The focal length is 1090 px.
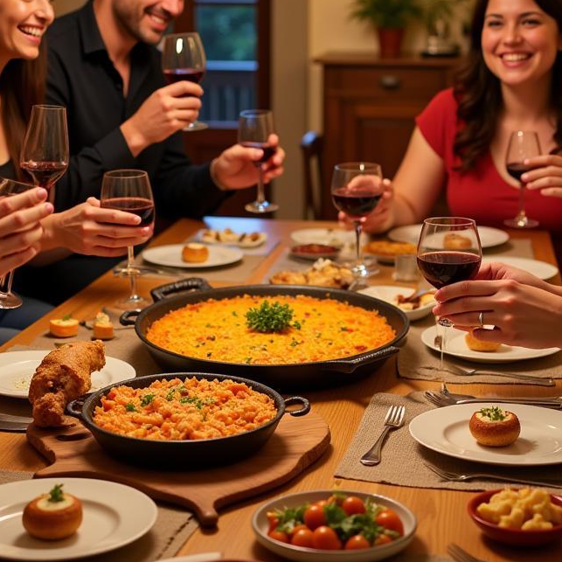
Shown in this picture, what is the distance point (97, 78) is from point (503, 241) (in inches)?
56.3

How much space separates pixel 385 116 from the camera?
18.0 feet

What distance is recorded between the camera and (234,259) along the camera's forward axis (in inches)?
103

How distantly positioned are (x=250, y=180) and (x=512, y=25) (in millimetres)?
882

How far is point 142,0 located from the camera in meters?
3.40

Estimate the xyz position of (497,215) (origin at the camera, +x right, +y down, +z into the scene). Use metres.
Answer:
(0.63, -0.19, 3.13)

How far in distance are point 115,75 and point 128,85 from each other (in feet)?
0.21

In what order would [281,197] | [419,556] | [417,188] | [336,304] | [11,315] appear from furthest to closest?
[281,197], [417,188], [11,315], [336,304], [419,556]

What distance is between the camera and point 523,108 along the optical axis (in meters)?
3.23

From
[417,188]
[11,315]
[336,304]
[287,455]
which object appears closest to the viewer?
[287,455]

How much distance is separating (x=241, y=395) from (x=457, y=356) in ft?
1.65

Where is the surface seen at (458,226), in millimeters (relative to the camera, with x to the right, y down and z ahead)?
(276, -85, 1689)

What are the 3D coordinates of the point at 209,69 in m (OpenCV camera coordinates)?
(-0.42, -1.23, 6.25)

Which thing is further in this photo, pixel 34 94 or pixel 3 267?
pixel 34 94

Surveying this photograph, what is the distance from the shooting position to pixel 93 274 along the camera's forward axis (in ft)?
9.81

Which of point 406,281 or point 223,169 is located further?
point 223,169

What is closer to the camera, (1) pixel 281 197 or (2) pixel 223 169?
(2) pixel 223 169

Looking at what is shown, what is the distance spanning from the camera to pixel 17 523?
131cm

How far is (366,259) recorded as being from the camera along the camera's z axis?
2664mm

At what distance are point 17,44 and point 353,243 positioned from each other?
3.30 feet

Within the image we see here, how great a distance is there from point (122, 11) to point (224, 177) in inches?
29.5

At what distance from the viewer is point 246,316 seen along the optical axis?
202cm

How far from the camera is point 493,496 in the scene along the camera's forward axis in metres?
1.34
